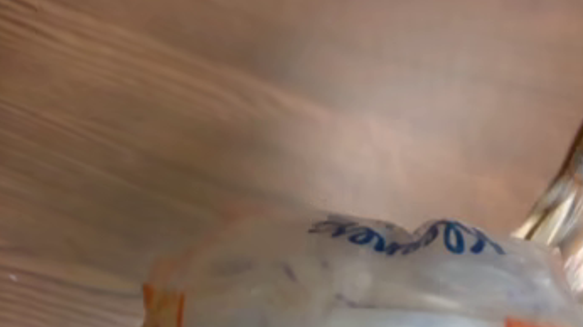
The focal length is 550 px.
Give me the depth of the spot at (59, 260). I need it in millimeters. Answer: The spot at (59, 260) sits about 393 millimeters away.
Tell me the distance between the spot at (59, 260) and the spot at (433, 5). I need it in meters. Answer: I get 0.314 meters.
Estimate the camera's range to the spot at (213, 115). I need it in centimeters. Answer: Close to 38.9 centimeters.
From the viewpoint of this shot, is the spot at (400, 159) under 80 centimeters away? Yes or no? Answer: yes
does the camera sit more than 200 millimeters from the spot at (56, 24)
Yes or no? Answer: yes
